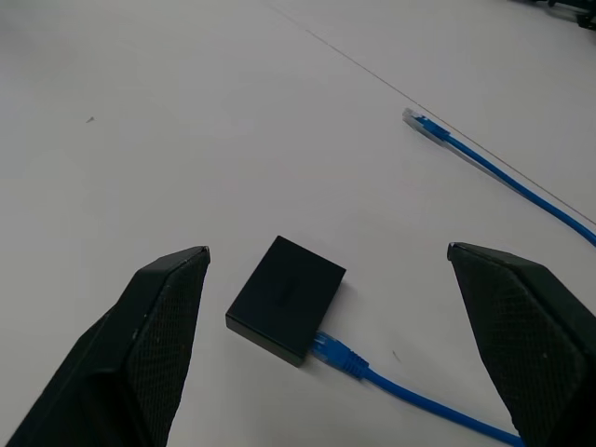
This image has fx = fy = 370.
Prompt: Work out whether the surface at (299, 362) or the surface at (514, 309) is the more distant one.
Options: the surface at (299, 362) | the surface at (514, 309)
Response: the surface at (299, 362)

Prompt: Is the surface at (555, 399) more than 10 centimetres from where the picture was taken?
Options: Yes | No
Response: No

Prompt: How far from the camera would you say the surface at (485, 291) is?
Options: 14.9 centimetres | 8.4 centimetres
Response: 8.4 centimetres

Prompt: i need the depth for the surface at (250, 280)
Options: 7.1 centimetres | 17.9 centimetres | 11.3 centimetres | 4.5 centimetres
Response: 17.9 centimetres

